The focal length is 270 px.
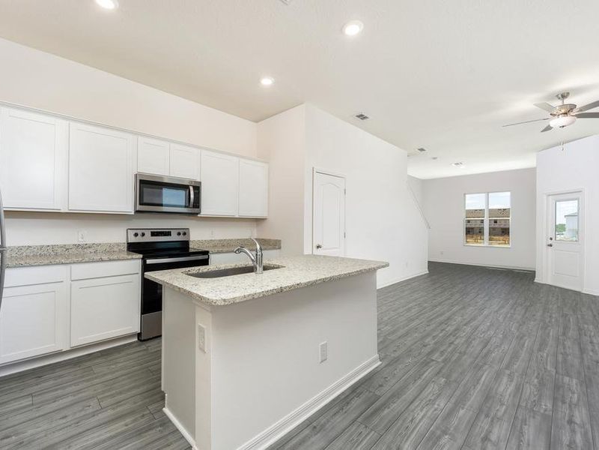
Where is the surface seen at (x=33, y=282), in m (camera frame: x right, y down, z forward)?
(-2.27, 0.49, 2.28)

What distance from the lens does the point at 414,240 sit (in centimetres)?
687

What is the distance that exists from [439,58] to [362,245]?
307cm

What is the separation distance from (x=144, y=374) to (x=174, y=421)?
76 cm

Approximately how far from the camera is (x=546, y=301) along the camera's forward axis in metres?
4.73

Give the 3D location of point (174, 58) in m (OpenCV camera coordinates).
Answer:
(-1.34, -1.78, 2.91)

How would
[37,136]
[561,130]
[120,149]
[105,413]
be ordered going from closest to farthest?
[105,413] < [37,136] < [120,149] < [561,130]

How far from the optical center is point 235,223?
4451mm

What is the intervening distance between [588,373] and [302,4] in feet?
13.0

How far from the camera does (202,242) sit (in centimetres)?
401

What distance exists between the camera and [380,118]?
4.57 m

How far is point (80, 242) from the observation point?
296 centimetres

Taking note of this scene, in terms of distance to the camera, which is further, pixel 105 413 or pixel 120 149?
pixel 120 149

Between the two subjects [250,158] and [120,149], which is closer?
[120,149]

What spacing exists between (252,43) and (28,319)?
3.19 meters

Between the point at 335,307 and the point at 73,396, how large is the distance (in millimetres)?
2070

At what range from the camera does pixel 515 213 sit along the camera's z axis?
831cm

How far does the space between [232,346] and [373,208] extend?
4.48m

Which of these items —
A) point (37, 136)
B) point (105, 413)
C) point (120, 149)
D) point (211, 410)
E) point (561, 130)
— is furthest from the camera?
point (561, 130)

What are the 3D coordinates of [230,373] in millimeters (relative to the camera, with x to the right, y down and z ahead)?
(-372, 793, 1455)

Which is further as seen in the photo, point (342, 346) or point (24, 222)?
point (24, 222)

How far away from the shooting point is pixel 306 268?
2.11 m

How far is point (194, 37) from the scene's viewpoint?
2.58 metres
